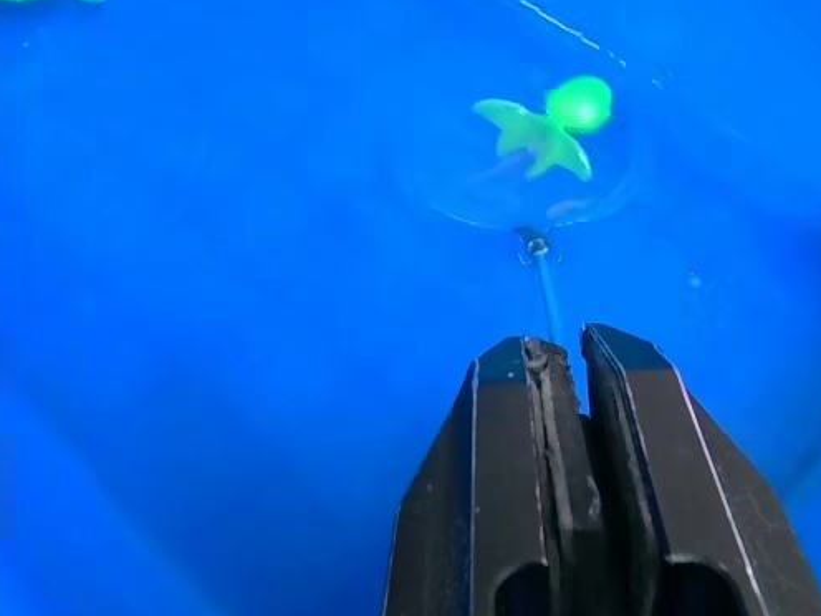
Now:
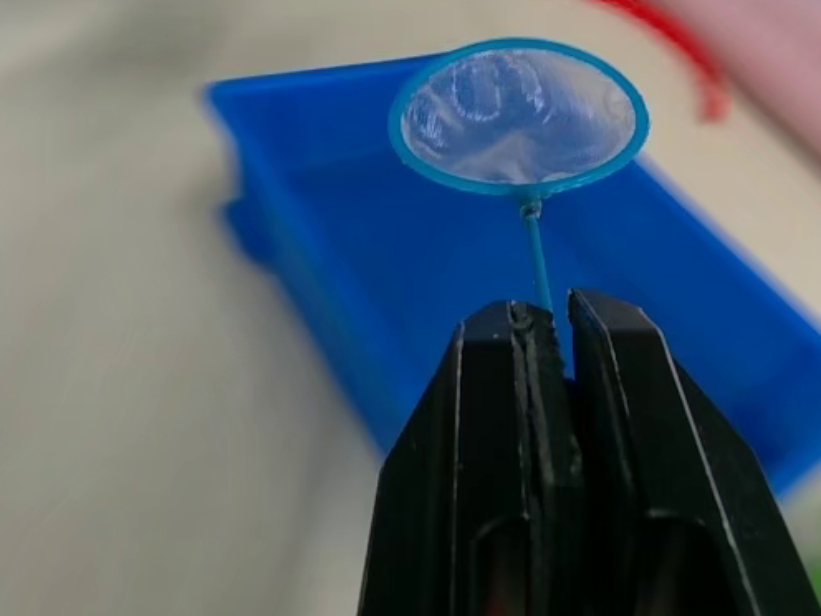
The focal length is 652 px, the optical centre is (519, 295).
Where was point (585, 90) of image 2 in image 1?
out of view
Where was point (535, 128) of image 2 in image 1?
out of view
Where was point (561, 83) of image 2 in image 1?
out of view
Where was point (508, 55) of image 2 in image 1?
out of view
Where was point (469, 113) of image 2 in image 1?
out of view
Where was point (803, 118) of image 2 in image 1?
out of view
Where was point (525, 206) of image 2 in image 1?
moved
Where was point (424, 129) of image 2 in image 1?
out of view
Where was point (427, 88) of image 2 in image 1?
out of view
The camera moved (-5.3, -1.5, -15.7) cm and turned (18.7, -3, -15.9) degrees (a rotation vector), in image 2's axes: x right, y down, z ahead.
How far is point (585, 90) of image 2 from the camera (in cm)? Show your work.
Match in image 1: out of view, so can't triangulate
Depth ≈ 19.4 cm
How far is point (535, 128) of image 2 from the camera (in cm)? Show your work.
Match in image 1: out of view, so can't triangulate
Depth ≈ 19.0 cm
